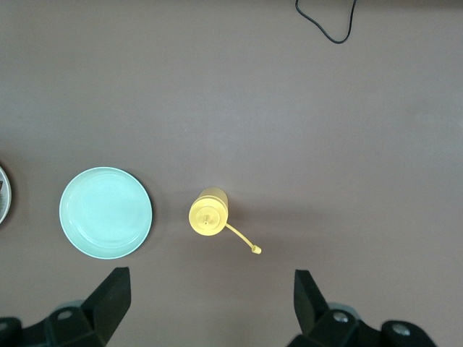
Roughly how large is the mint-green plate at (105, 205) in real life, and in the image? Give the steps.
Physical span ≈ 19.8 cm
Edge pixels: (59, 213), (152, 213)
Span in pixels = 152 − 59 = 93 px
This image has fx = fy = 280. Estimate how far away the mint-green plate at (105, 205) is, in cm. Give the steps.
Distance = focal length × physical span / span in pixels = 280 × 19.8 / 93 = 59.6 cm
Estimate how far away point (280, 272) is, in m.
0.616
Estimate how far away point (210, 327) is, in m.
0.628
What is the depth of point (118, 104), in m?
0.599
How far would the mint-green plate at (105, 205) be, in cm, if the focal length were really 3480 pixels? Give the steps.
Distance = focal length × physical span / span in pixels = 3480 × 19.8 / 93 = 740.9 cm
